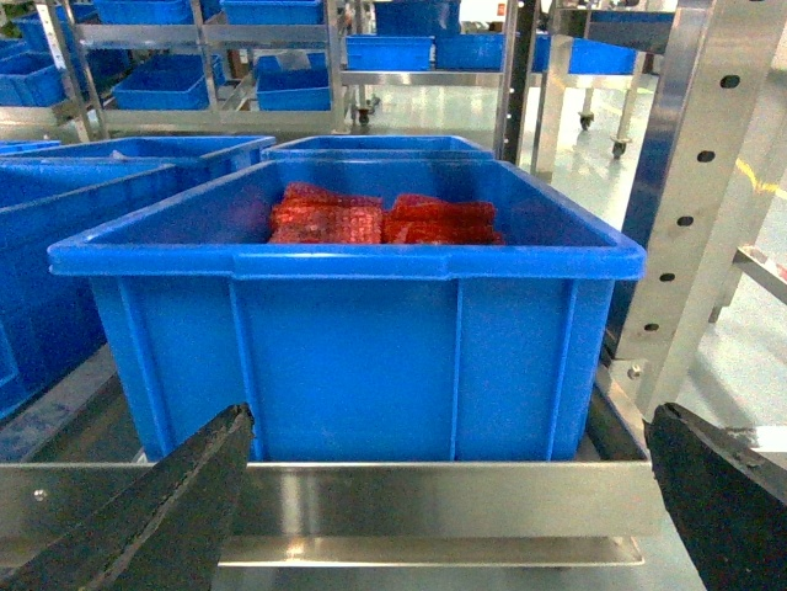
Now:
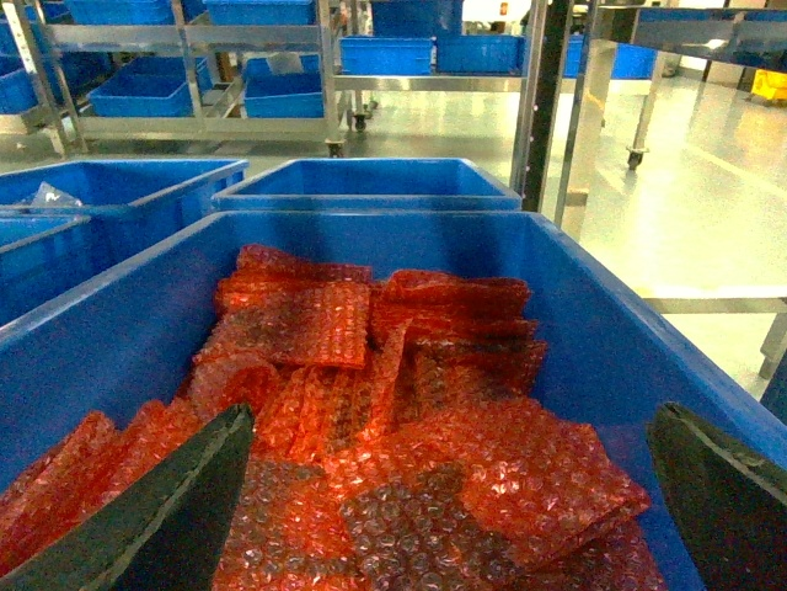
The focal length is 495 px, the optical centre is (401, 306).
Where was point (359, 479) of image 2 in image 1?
hidden
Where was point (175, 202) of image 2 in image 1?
[226, 160]
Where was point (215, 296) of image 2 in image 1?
[270, 216]
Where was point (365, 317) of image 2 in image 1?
[379, 224]
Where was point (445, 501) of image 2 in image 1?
hidden
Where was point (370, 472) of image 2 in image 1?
hidden
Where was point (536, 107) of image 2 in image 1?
[511, 89]
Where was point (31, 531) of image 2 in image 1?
hidden
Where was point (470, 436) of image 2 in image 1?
hidden
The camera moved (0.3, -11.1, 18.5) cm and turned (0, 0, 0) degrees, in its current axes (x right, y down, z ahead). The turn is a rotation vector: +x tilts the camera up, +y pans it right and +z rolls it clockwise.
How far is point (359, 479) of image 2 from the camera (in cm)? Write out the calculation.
Same point in image 1: hidden, so can't triangulate
Depth ≈ 25.9 cm
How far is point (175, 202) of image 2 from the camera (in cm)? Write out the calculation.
Same point in image 1: (226, 160)
Lens distortion: small
Without the rotation = (226, 160) rotated by (0, 0, 0) degrees = (226, 160)
Shift in x = 226 - 175 = 51 px
Pixels from centre = 226 - 401 = -175 px
Depth = (focal length × move right - pixels from centre × move ahead) / shift = (495 × 0.3 - (-175) × 18.5) / 51 = (148.5 - (-3237.5)) / 51 = 3386 / 51 = 66.4 cm
